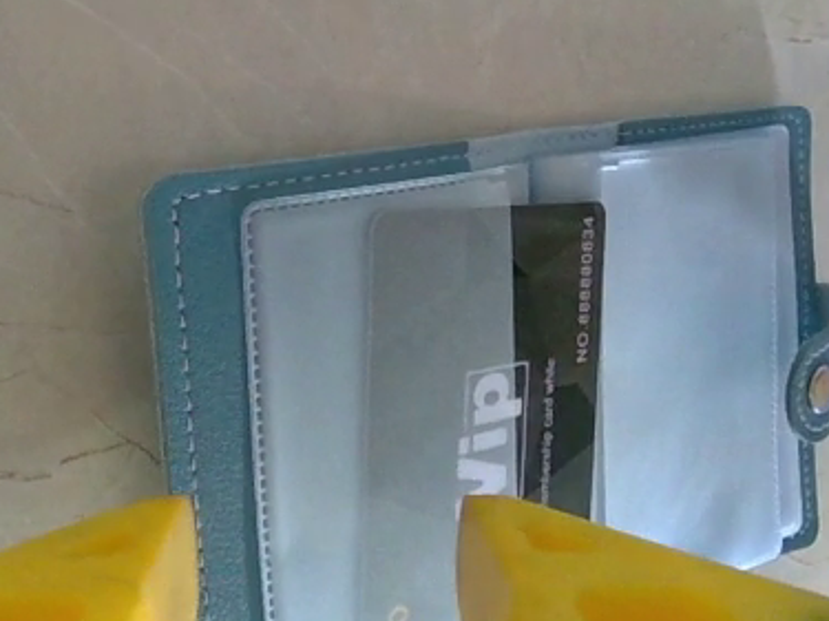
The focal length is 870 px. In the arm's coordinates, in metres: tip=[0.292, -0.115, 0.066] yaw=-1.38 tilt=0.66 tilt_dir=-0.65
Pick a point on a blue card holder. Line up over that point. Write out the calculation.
Blue card holder: pixel (653, 173)
Going straight down, the gripper lands at: (209, 461)
Error right in the picture ≈ 0.094 m
Error up in the picture ≈ 0.040 m
Picture right, in the arm's axes = (cos(yaw), sin(yaw)) = (cos(-1.38), sin(-1.38)) = (0.190, -0.982)
Picture up, in the arm's axes = (-sin(yaw), cos(yaw)) = (0.982, 0.190)
Move = error right * picture right + error up * picture up = 0.094 * (0.190, -0.982) + 0.040 * (0.982, 0.190) = (0.057, -0.085) m
Goal = tip + move = (0.292, -0.115) + (0.057, -0.085) = (0.349, -0.200) m
Length of the move = sqrt(0.057^2 + (-0.085)^2) = 0.102 m
Already lined up (within 0.02 m)? 0.102 >= 0.02, so no
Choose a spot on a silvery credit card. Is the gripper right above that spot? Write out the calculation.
Silvery credit card: pixel (487, 295)
Going straight down, the gripper lands at: (209, 461)
Error right in the picture ≈ 0.051 m
Error up in the picture ≈ 0.020 m
Picture right, in the arm's axes = (cos(yaw), sin(yaw)) = (cos(-1.38), sin(-1.38)) = (0.190, -0.982)
Picture up, in the arm's axes = (-sin(yaw), cos(yaw)) = (0.982, 0.190)
Move = error right * picture right + error up * picture up = 0.051 * (0.190, -0.982) + 0.020 * (0.982, 0.190) = (0.029, -0.046) m
Goal = tip + move = (0.292, -0.115) + (0.029, -0.046) = (0.321, -0.161) m
Length of the move = sqrt(0.029^2 + (-0.046)^2) = 0.054 m
Lined up (within 0.02 m)? 0.054 >= 0.02, so no
